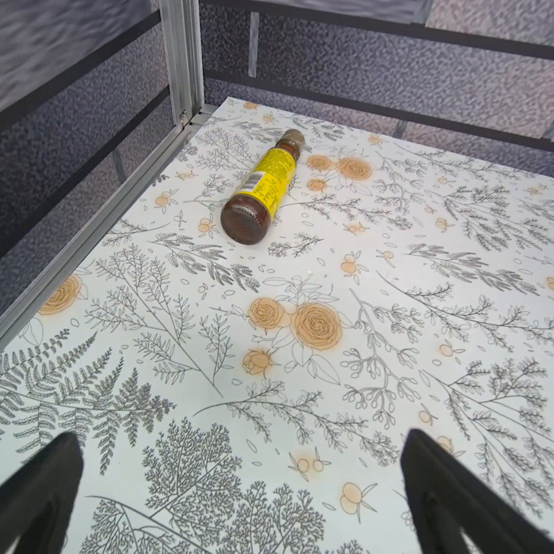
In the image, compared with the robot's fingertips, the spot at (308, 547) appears lower.
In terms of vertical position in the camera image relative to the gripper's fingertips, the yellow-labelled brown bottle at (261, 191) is further up.
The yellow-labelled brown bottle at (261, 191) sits 22.0 cm from the gripper's fingertips.
